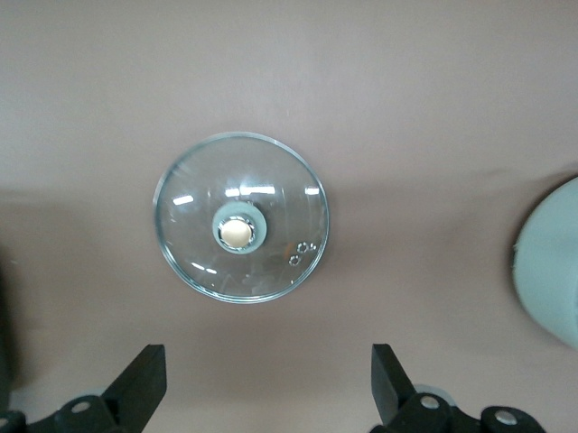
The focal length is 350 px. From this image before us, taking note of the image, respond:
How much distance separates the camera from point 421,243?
48.6cm

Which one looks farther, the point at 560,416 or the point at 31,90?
the point at 560,416

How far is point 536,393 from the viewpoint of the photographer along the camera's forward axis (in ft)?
1.776

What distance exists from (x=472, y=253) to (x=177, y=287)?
0.422 metres

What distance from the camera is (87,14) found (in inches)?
16.59

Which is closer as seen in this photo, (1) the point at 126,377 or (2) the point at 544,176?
(1) the point at 126,377

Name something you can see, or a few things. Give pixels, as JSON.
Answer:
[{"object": "glass lid", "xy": [240, 217]}]

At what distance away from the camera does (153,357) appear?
5.39 inches

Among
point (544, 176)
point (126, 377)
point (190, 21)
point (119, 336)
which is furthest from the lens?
point (119, 336)

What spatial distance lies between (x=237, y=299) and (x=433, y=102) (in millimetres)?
376

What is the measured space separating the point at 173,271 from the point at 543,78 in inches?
21.65

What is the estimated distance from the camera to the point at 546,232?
0.427 meters

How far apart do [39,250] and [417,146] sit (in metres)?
0.541

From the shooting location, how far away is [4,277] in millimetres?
501

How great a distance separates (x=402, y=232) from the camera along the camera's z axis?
48.3 centimetres

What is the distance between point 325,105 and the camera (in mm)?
445

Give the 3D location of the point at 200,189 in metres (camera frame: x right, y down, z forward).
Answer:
(-0.122, -0.041, 0.470)

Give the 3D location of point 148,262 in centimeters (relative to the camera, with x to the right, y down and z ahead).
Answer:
(-20.3, 5.9, 49.4)
